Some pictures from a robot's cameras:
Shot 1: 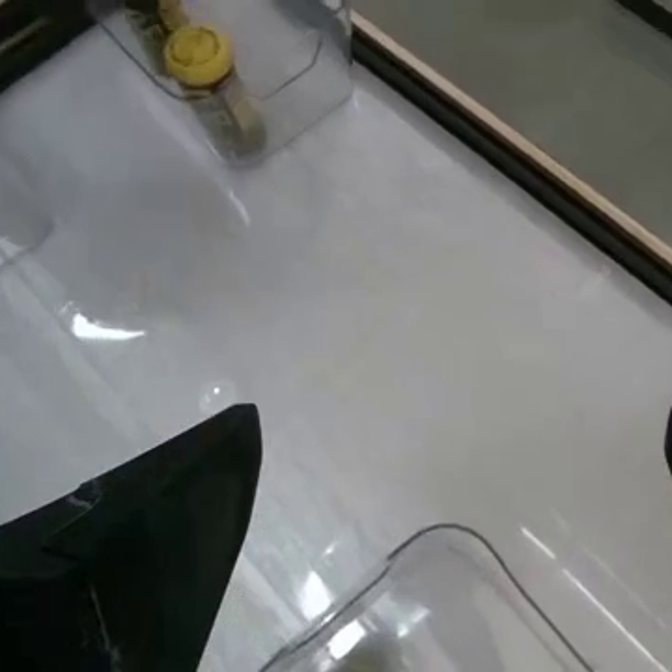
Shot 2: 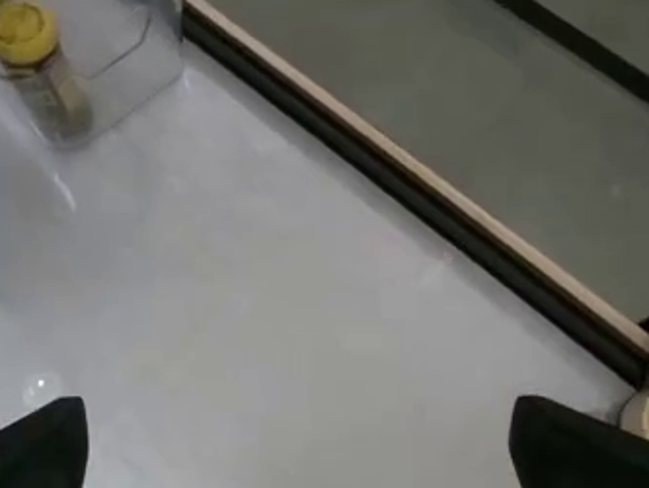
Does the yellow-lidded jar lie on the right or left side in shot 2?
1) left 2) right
1)
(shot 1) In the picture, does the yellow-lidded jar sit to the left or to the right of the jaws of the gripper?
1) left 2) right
1)
